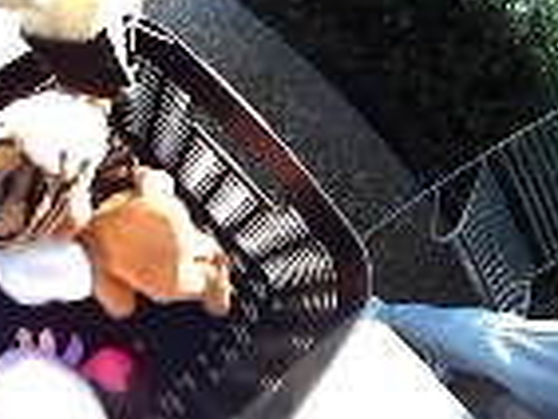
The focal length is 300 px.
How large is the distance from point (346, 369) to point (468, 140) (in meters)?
1.228

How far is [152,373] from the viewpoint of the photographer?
23.7cm

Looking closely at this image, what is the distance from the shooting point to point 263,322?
28.8 centimetres

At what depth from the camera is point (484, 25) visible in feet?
2.867

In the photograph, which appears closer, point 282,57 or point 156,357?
point 156,357

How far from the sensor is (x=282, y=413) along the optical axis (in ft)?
0.520

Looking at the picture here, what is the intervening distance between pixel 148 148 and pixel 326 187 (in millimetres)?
810

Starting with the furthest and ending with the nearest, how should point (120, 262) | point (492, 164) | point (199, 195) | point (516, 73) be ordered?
point (492, 164)
point (516, 73)
point (199, 195)
point (120, 262)

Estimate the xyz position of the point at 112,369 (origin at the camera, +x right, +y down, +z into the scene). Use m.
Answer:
(-0.132, 0.120, 0.192)

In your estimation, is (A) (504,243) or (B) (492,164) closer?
(A) (504,243)

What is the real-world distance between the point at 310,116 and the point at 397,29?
531 millimetres

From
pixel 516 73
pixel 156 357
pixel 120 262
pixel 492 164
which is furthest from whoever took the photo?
pixel 492 164

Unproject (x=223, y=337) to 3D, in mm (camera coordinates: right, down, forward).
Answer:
(-56, 127, 278)

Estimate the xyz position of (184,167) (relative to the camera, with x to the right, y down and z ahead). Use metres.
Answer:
(-0.096, -0.044, 0.297)

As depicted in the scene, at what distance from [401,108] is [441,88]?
202 mm

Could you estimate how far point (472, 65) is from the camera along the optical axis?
99.2cm

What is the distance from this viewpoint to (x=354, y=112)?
49.06 inches

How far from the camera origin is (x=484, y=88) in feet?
3.325

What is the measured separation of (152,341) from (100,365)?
0.206 feet

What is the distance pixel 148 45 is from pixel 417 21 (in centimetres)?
120.7

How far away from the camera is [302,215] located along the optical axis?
23.7cm

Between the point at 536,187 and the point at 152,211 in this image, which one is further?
the point at 536,187

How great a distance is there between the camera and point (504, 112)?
1.006 m
